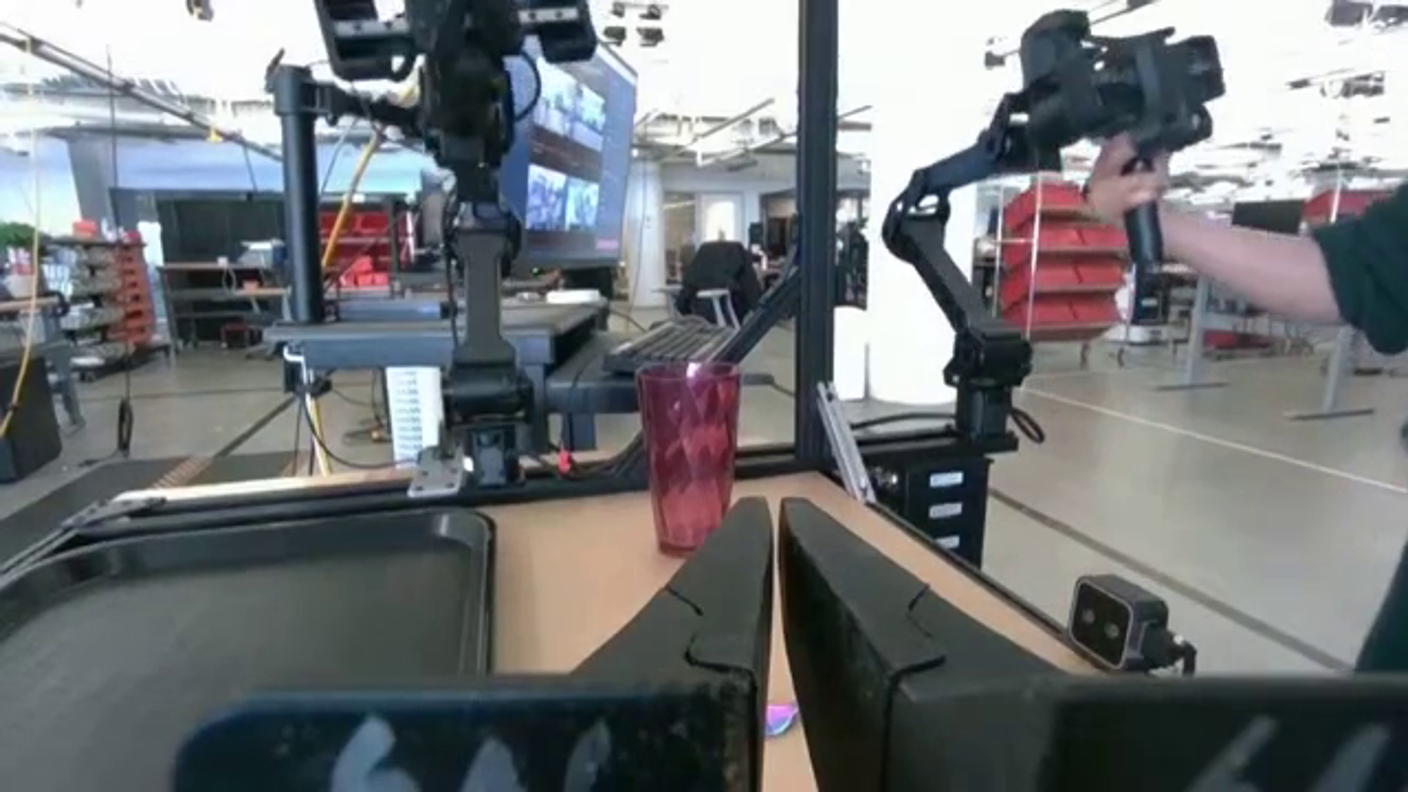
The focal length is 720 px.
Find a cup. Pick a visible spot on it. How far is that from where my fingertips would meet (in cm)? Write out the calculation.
Where the fingertips would meet: pixel (776, 527), depth ≈ 11.0 cm
Cup: pixel (689, 452), depth ≈ 54.6 cm
Ahead = object depth − fingertip depth = 54.6 − 11.0 = 43.6 cm
Right of the fingertips ≈ -2.6 cm
Down from the fingertips ≈ 1.8 cm
Total distance = √(ahead² + right² + down²) = √(43.6² + (-2.6)² + 1.8²) = 43.7 cm
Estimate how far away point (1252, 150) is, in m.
4.437
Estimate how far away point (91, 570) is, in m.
0.512
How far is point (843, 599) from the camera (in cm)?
7.2
